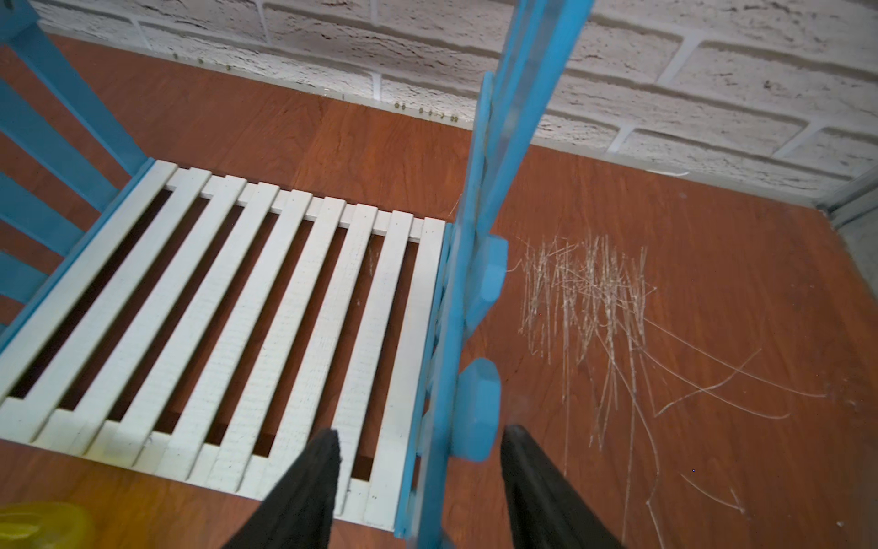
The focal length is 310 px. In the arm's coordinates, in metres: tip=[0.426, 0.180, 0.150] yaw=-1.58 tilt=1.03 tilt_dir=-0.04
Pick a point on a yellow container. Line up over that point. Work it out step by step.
Yellow container: at (59, 530)
Spot straight below the gripper: (425, 445)
Offset right in the image ≈ -0.189 m
Offset up in the image ≈ -0.034 m
Image right, in the arm's axes = (cos(yaw), sin(yaw)) = (cos(-1.58), sin(-1.58)) = (-0.009, -1.000)
Image up, in the arm's axes = (-sin(yaw), cos(yaw)) = (1.000, -0.009)
Move = offset right * image right + offset up * image up = -0.189 * (-0.009, -1.000) + (-0.034) * (1.000, -0.009) = (-0.032, 0.189) m
Target = tip + move = (0.426, 0.180) + (-0.032, 0.189) = (0.394, 0.369) m
Length of the move = sqrt((-0.032)^2 + 0.189^2) = 0.192 m
Already lined up (within 0.02 m)? 0.192 >= 0.02, so no
